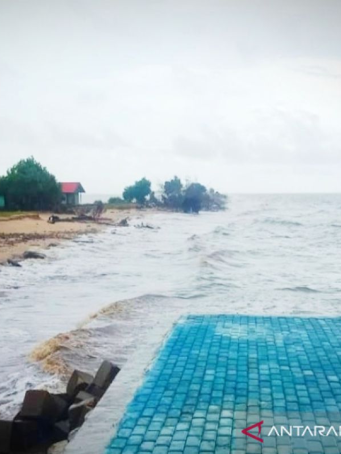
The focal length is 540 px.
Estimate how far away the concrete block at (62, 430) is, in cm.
599.2
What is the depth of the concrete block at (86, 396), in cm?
658.2
